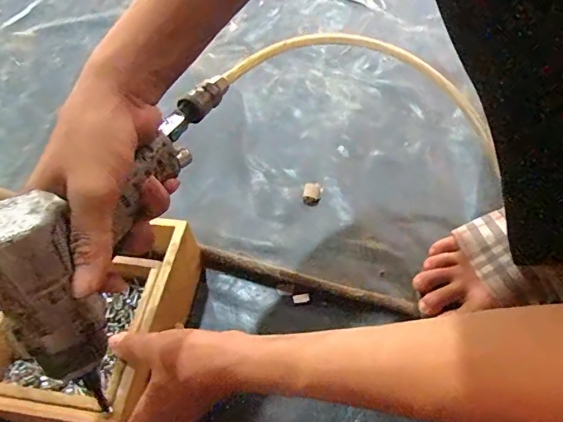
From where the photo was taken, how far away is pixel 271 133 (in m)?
0.633

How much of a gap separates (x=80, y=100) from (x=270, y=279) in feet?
0.960

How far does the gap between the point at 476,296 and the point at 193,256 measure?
0.283 m

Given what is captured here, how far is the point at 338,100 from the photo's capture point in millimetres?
656

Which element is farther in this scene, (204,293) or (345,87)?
(345,87)

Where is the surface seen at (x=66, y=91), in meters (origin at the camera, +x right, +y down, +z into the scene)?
(-0.359, -0.200, 0.737)

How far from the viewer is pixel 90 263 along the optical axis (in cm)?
25.5

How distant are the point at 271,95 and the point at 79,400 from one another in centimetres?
48.0

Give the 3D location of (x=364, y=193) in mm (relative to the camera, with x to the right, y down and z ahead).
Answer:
(104, -21, 554)

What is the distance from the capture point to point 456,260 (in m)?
0.444

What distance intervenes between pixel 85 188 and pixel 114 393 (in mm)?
189

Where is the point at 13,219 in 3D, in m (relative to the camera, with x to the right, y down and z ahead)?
(-0.141, 0.004, 0.232)

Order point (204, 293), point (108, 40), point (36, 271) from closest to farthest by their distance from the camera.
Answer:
point (36, 271) → point (108, 40) → point (204, 293)

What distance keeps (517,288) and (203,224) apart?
1.120ft

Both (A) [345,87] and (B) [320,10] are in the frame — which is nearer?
(A) [345,87]

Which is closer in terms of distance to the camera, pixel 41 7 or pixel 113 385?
pixel 113 385

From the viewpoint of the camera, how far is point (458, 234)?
0.456m

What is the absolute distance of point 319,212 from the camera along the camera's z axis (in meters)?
0.543

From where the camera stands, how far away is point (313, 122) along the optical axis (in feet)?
2.102

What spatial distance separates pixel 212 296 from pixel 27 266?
26.7 centimetres

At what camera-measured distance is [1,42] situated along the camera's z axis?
811 millimetres

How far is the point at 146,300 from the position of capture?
1.304 feet

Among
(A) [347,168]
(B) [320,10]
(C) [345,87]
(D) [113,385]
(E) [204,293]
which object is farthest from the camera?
(B) [320,10]
